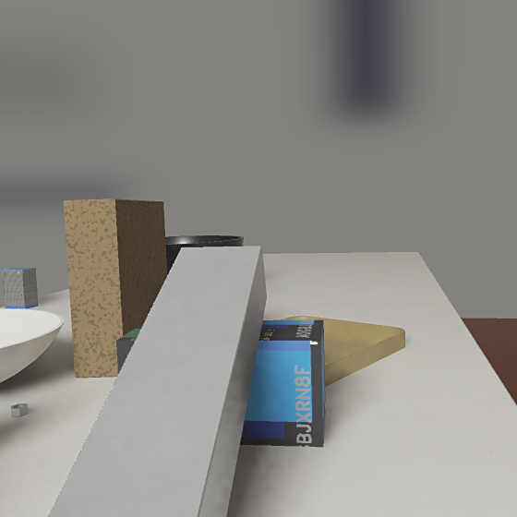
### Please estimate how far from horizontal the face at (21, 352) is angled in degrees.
Approx. 57 deg.

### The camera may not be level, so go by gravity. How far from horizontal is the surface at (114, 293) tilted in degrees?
Approx. 89 deg.

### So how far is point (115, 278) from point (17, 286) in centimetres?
Approx. 37.7 cm.

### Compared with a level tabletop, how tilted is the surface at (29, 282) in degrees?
Approx. 90 deg.

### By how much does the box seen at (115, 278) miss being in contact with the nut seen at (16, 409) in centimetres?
Approx. 6.5 cm.

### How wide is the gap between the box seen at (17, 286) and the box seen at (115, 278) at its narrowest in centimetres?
Approx. 18.5 cm.

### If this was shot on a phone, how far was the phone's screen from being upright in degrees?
Approx. 5 deg.

